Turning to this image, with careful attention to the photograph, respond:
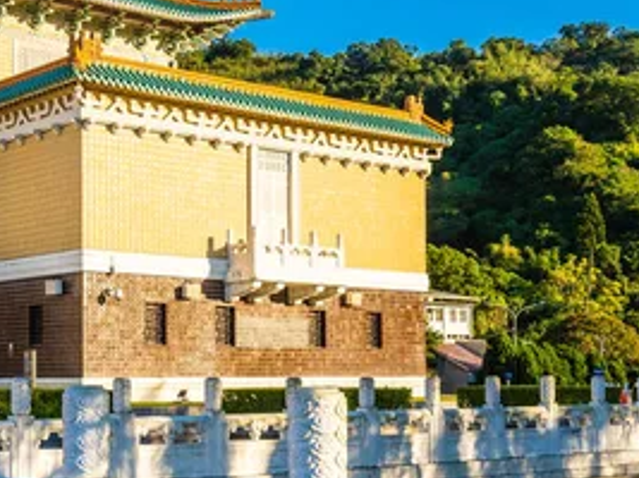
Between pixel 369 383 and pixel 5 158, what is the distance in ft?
40.7

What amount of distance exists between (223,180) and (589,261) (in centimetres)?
4691

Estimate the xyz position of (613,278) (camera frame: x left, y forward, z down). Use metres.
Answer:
(-16.73, 71.55, 2.34)

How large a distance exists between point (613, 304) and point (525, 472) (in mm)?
50074

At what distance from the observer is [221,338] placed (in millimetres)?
27739

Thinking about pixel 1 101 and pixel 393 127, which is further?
pixel 393 127

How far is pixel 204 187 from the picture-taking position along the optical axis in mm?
27738

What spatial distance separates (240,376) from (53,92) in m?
7.78

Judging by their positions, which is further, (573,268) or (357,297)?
(573,268)

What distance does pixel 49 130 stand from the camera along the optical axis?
26.3 meters

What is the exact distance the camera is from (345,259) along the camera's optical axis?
99.8 ft

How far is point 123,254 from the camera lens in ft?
85.7

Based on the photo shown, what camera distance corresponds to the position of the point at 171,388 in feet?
86.7

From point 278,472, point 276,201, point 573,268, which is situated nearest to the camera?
point 278,472

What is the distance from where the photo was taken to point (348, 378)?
30.1m

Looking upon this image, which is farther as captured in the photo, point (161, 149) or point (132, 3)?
point (132, 3)

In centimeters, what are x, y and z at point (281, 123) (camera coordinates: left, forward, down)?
(93, 2909, -276)

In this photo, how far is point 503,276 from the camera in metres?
71.2

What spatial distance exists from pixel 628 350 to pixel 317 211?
3065 cm

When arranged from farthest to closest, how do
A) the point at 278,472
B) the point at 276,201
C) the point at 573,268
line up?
1. the point at 573,268
2. the point at 276,201
3. the point at 278,472

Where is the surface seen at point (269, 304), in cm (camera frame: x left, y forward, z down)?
(120, 2883, 157)

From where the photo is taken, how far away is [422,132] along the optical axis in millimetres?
32347

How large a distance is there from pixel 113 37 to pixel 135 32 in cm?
72
